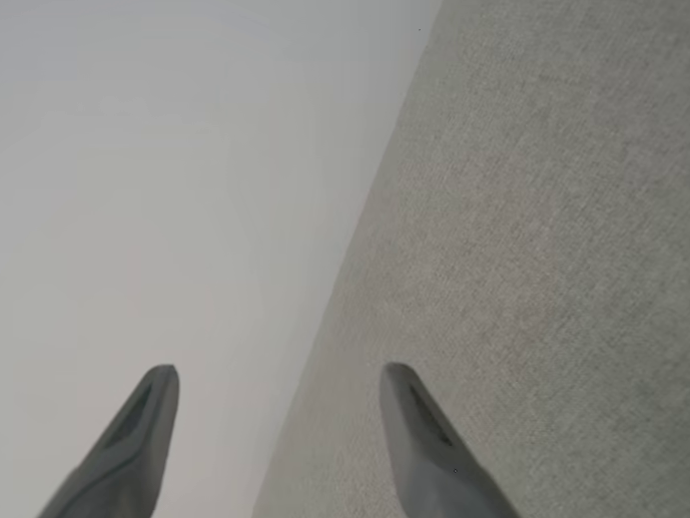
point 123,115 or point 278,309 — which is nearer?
point 123,115

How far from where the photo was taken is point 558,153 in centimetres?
20.6

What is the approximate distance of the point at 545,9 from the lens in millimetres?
237

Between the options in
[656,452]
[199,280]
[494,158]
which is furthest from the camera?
[199,280]

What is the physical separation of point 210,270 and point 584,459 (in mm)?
516

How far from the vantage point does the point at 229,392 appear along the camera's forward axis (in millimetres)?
707

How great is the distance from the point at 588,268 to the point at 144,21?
0.48 metres

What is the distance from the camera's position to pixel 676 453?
5.65 inches

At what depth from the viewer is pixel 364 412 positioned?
0.31m

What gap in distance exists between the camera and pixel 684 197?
157mm

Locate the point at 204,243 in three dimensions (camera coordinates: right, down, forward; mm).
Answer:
(-173, -18, 602)

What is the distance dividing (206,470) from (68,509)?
786mm

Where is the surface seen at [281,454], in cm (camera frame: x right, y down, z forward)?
(-6.4, 20.0, 49.5)

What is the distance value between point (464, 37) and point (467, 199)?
0.364 ft

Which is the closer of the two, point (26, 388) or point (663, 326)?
point (663, 326)

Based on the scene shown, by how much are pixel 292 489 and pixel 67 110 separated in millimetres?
447

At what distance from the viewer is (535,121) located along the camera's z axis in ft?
0.73

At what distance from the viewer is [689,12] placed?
0.17m

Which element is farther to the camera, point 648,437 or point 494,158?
point 494,158

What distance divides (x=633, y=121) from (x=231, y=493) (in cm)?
81.2

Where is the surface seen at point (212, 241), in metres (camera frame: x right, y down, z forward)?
(-0.163, -0.021, 0.604)

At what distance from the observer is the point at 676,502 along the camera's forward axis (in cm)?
14.1

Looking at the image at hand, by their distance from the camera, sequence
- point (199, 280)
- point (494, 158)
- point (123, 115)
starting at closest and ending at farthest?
point (494, 158) → point (123, 115) → point (199, 280)
